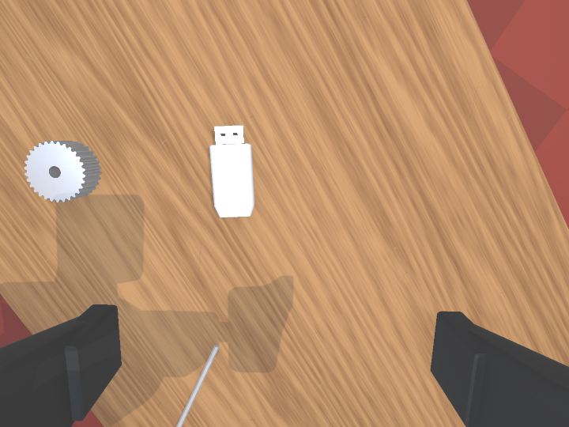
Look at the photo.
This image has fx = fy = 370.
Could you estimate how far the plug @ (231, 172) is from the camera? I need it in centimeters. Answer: About 18 centimeters
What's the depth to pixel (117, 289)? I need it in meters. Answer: About 0.20 meters
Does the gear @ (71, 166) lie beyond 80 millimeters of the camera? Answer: Yes
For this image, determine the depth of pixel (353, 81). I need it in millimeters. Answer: About 181 millimeters
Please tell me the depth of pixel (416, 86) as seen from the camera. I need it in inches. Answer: About 7 inches
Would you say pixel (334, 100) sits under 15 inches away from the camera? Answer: Yes
